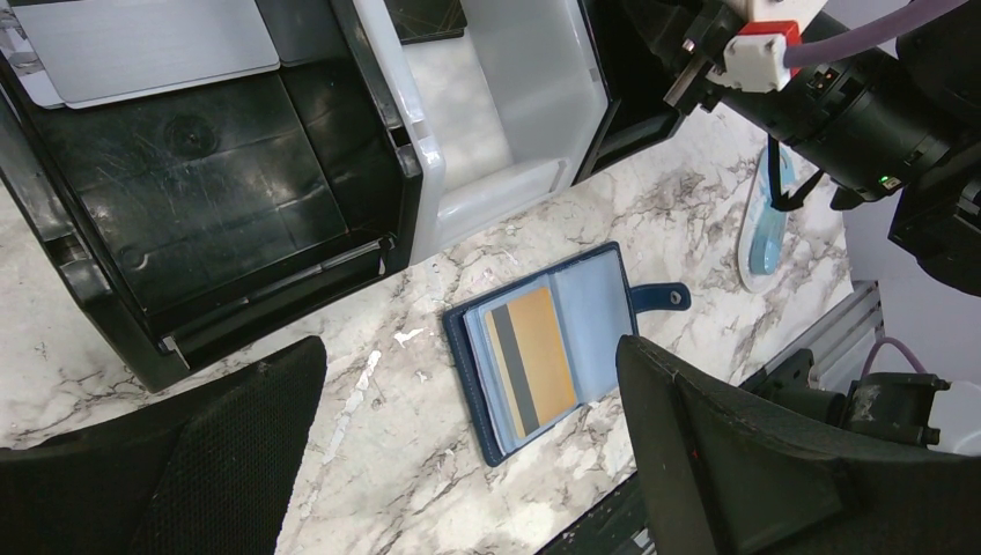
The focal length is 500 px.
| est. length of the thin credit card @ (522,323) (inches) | 3 |
